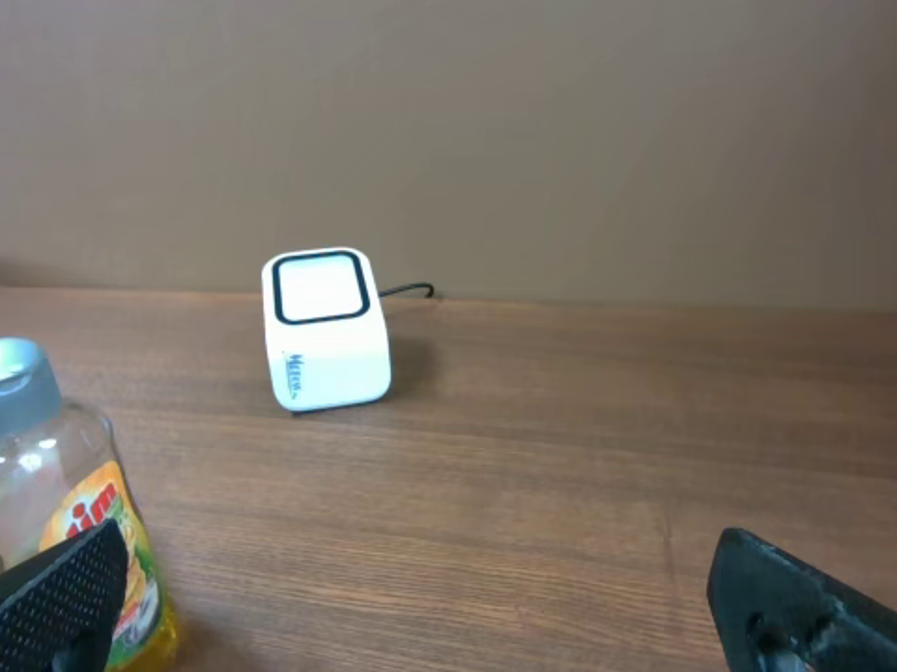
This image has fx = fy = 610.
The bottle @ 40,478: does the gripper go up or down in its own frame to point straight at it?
down
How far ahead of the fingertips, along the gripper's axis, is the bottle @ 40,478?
10.1 centimeters
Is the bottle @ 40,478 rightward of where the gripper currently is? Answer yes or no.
no
